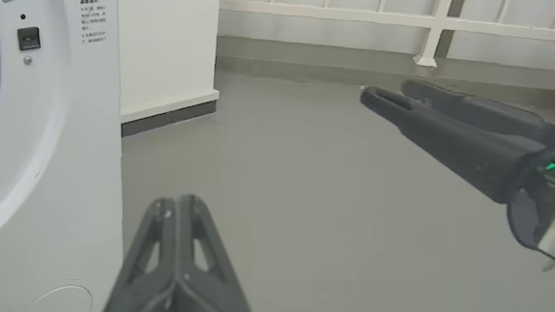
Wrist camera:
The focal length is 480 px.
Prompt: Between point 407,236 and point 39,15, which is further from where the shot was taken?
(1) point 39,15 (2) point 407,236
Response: (2)

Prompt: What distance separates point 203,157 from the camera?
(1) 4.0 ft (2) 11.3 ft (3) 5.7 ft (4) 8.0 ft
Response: (1)

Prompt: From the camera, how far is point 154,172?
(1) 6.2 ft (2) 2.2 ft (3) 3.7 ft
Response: (3)

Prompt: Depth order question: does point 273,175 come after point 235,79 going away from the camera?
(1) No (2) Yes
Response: (1)

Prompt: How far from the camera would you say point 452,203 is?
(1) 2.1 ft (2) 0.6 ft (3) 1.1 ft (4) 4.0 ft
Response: (4)

